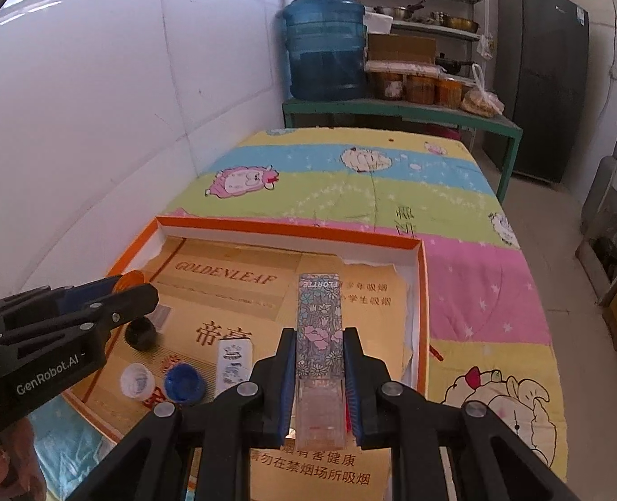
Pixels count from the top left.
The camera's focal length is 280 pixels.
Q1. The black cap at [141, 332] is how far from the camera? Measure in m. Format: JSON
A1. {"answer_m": 0.199}

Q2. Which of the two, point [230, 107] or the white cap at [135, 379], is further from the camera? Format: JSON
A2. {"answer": "point [230, 107]"}

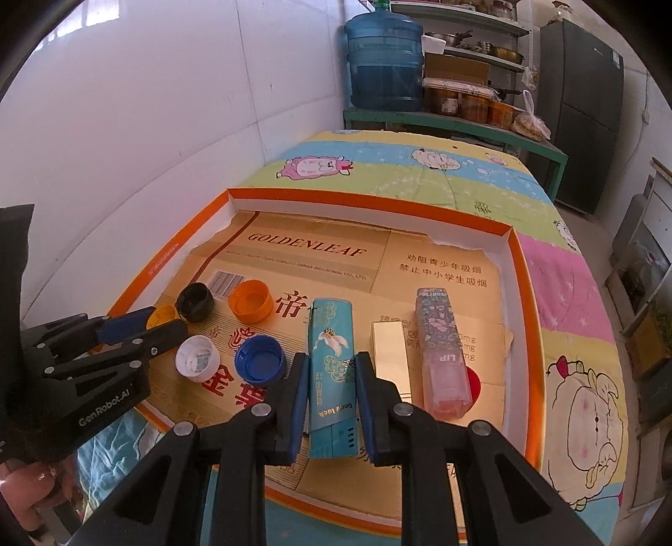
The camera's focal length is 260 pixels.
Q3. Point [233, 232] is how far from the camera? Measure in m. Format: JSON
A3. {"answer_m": 0.254}

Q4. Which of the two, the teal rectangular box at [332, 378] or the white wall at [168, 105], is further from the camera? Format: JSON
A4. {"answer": "white wall"}

